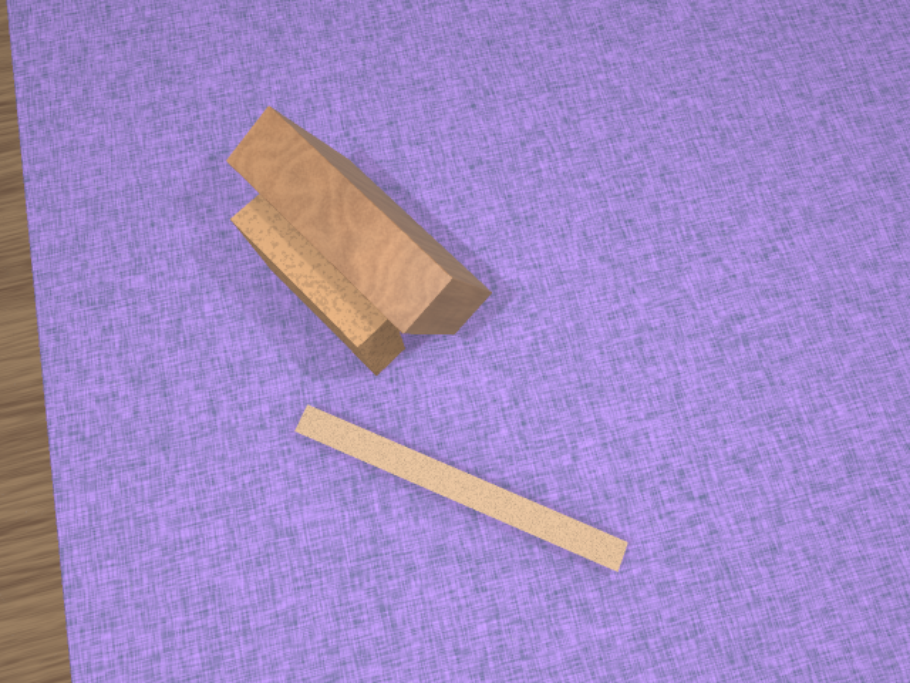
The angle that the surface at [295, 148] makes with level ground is 20°.
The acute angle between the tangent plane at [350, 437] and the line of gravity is 90°.
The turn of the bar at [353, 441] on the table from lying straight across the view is 23°.
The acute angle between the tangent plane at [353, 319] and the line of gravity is 90°.
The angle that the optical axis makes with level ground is 76°.
